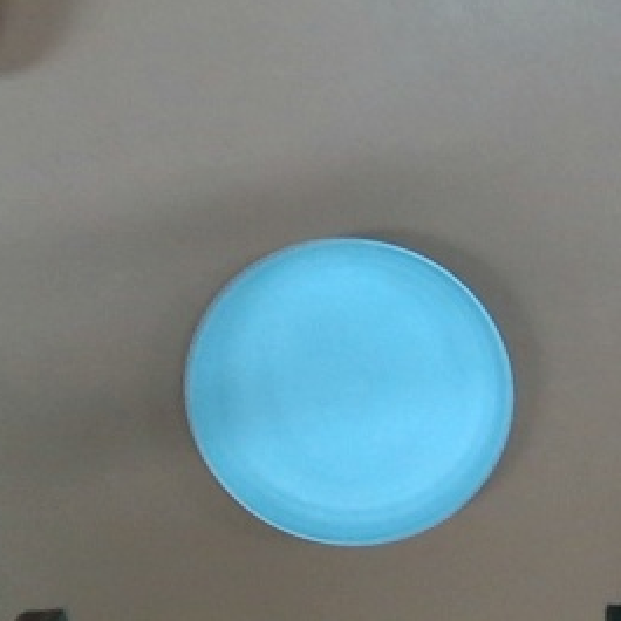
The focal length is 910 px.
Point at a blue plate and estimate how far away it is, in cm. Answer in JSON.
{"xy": [352, 392], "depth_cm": 58.1}
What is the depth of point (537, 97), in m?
0.535
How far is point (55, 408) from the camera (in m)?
0.589
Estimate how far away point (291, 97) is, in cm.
53.9
